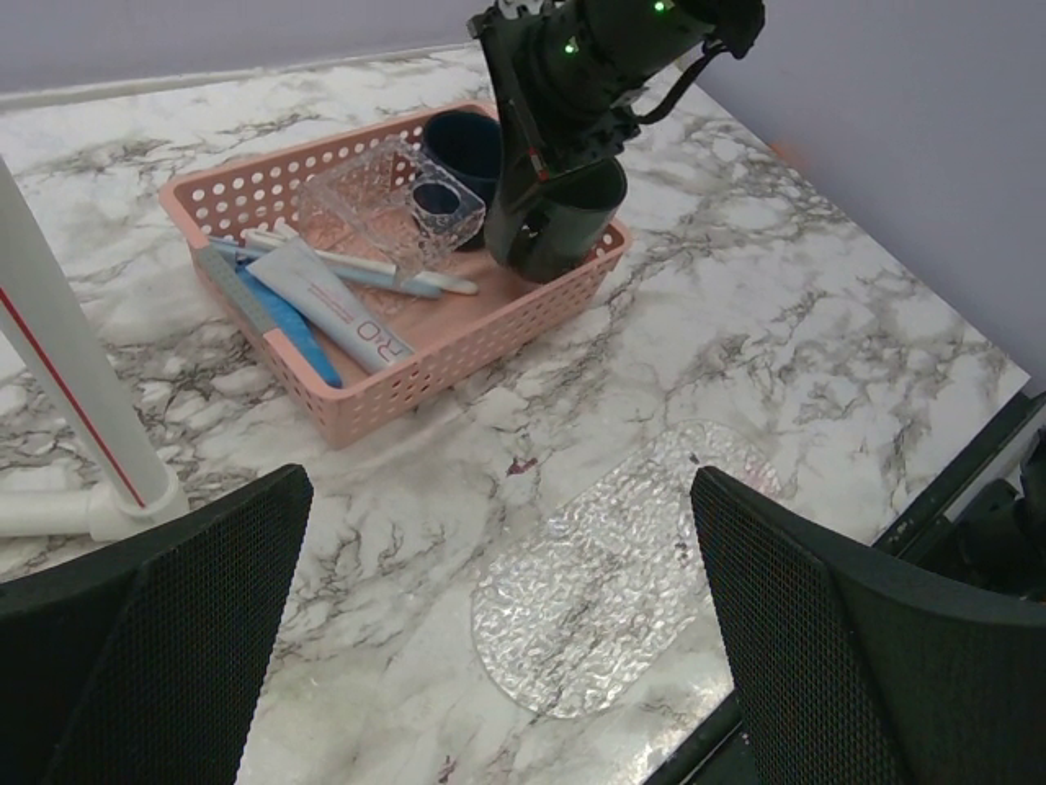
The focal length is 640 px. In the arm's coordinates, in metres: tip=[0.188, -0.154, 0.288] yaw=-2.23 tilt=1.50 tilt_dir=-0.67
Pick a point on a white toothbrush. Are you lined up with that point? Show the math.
White toothbrush: pixel (255, 237)
Where the gripper would land if lowered straight down: (393, 707)
Offset right in the picture: about -0.148 m
Offset up in the picture: about 0.315 m
Picture right, in the arm's axes = (cos(yaw), sin(yaw)) = (cos(-2.23), sin(-2.23)) = (-0.612, -0.790)
Picture up, in the arm's axes = (-sin(yaw), cos(yaw)) = (0.790, -0.612)
Move = offset right * picture right + offset up * picture up = -0.148 * (-0.612, -0.790) + 0.315 * (0.790, -0.612) = (0.339, -0.076) m
New position = tip + move = (0.188, -0.154) + (0.339, -0.076) = (0.527, -0.230) m
Distance to move = sqrt(0.339^2 + (-0.076)^2) = 0.347 m
Lined up (within 0.02 m)? 0.347 >= 0.02, so no
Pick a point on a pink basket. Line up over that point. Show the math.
Pink basket: pixel (460, 334)
Where the gripper would land if lowered straight down: (393, 707)
Offset right in the picture: about 0.011 m
Offset up in the picture: about 0.221 m
Picture right, in the arm's axes = (cos(yaw), sin(yaw)) = (cos(-2.23), sin(-2.23)) = (-0.612, -0.790)
Picture up, in the arm's axes = (-sin(yaw), cos(yaw)) = (0.790, -0.612)
Move = offset right * picture right + offset up * picture up = 0.011 * (-0.612, -0.790) + 0.221 * (0.790, -0.612) = (0.168, -0.144) m
New position = tip + move = (0.188, -0.154) + (0.168, -0.144) = (0.356, -0.298) m
Distance to move = sqrt(0.168^2 + (-0.144)^2) = 0.221 m
Lined up before the move (within 0.02 m)? 0.221 >= 0.02, so no
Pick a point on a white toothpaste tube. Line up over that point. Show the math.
White toothpaste tube: pixel (291, 270)
Where the gripper would land if lowered straight down: (393, 707)
Offset right in the picture: about -0.115 m
Offset up in the picture: about 0.288 m
Picture right, in the arm's axes = (cos(yaw), sin(yaw)) = (cos(-2.23), sin(-2.23)) = (-0.612, -0.790)
Picture up, in the arm's axes = (-sin(yaw), cos(yaw)) = (0.790, -0.612)
Move = offset right * picture right + offset up * picture up = -0.115 * (-0.612, -0.790) + 0.288 * (0.790, -0.612) = (0.298, -0.085) m
New position = tip + move = (0.188, -0.154) + (0.298, -0.085) = (0.486, -0.239) m
Distance to move = sqrt(0.298^2 + (-0.085)^2) = 0.310 m
Lined up before the move (within 0.02 m)? 0.310 >= 0.02, so no
